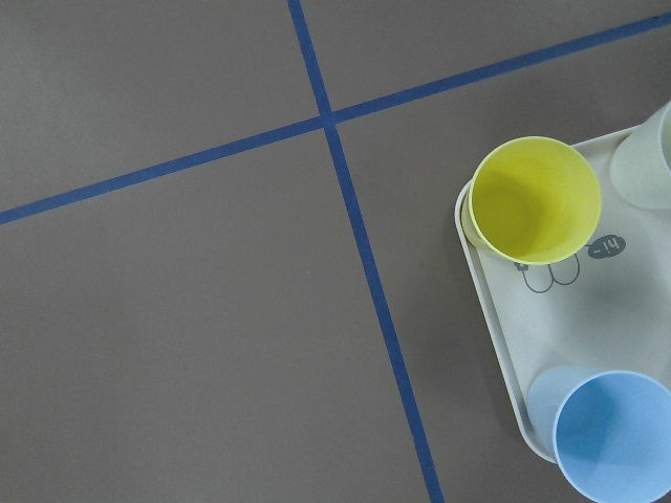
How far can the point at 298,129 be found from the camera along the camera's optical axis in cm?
38.5

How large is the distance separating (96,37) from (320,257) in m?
0.26

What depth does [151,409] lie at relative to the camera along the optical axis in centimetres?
38.0

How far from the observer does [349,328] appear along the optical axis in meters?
0.37

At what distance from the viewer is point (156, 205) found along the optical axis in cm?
38.9

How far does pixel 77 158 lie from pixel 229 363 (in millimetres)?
207

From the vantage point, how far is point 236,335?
37.9 centimetres

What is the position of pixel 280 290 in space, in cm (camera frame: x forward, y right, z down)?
(37.9, -4.3, 2.8)

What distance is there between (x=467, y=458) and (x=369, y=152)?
0.24 m

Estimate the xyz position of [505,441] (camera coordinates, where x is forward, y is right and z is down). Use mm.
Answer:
(361, 126, 139)

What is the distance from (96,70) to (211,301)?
0.21 metres

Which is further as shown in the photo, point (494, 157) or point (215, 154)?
point (215, 154)

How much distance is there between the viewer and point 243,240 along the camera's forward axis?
383mm

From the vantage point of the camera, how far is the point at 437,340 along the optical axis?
14.52 inches

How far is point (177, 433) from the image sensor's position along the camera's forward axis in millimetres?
378

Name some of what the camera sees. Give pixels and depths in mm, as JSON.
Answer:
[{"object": "blue cup", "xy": [613, 435], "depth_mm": 319}, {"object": "yellow cup", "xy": [536, 199], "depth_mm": 357}]

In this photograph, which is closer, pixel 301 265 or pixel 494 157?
pixel 494 157
